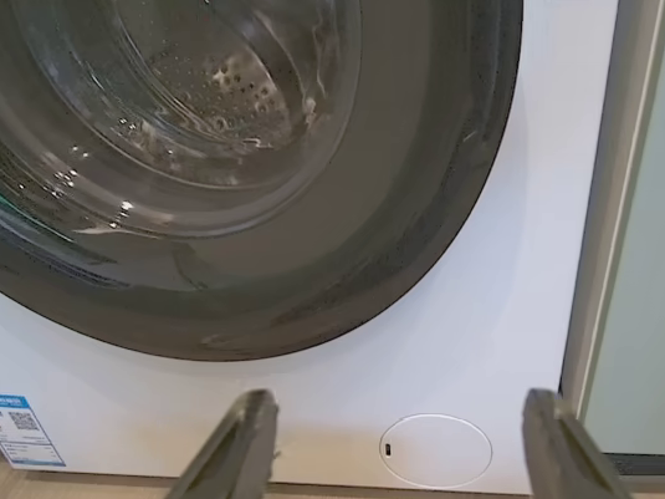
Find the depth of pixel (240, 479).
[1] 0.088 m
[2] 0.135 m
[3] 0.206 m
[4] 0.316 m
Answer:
[1] 0.088 m
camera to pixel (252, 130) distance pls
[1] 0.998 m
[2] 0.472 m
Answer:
[2] 0.472 m
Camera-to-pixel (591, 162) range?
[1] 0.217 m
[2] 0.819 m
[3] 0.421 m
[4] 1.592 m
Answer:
[3] 0.421 m
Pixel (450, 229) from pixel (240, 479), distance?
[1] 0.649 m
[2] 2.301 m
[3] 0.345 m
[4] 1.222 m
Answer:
[3] 0.345 m
